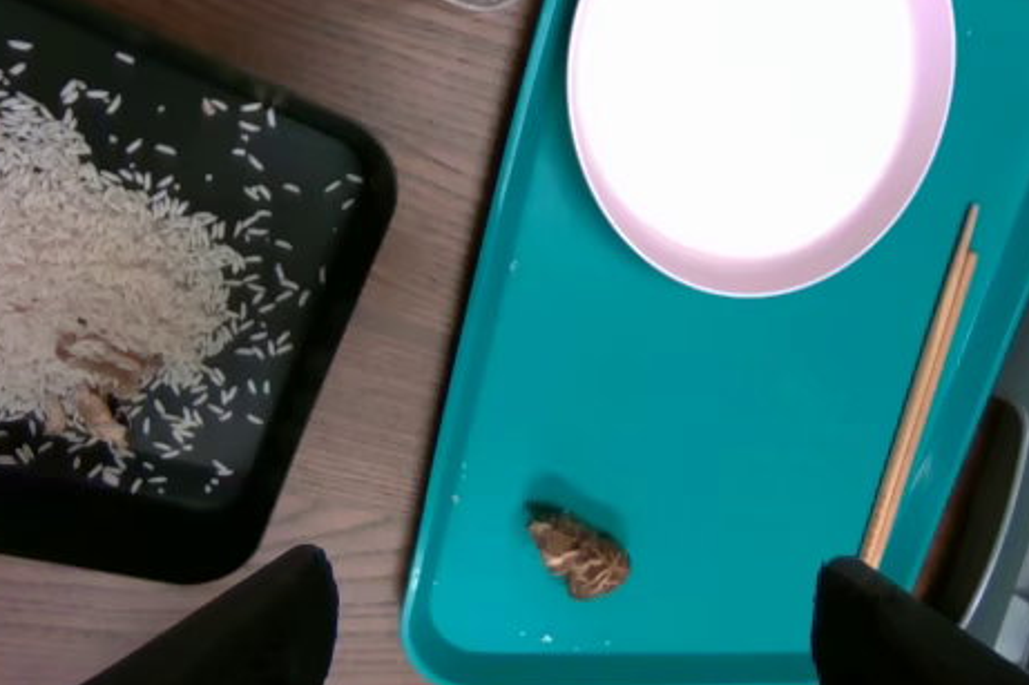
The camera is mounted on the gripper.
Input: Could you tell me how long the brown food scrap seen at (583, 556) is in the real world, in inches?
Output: About 2.1in.
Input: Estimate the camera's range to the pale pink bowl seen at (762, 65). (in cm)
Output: About 32.3cm.
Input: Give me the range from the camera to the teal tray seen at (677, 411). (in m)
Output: About 0.366m.
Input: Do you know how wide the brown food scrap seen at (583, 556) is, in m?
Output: About 0.028m.
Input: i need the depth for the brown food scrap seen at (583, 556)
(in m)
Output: About 0.341m.
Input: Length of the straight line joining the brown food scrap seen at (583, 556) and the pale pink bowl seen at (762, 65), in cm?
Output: About 23.9cm.
